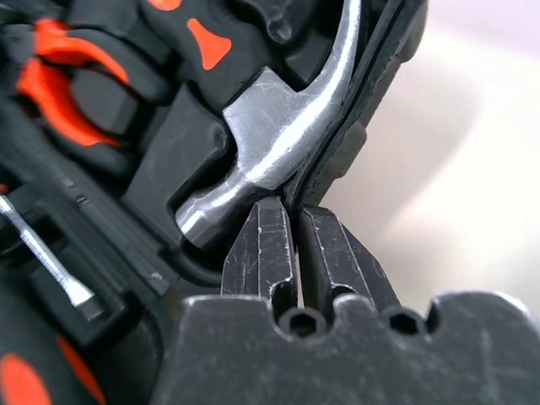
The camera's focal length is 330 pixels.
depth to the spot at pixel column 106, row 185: 145 millimetres
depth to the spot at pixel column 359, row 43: 101 millimetres
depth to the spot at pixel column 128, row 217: 135 millimetres
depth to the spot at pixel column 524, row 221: 136 millimetres
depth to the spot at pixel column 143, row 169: 132 millimetres
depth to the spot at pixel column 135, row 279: 131 millimetres
